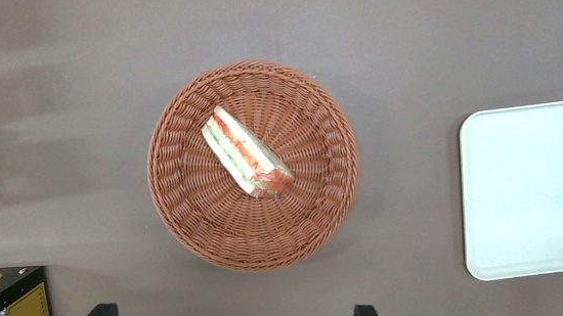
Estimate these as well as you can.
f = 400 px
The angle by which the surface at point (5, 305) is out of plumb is 1°.
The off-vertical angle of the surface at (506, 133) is 90°.
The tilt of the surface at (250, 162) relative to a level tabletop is 42°.
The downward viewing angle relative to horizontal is 85°.
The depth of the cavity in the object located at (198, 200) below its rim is 4.6 centimetres.
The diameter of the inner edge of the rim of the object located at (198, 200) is 27.4 centimetres.
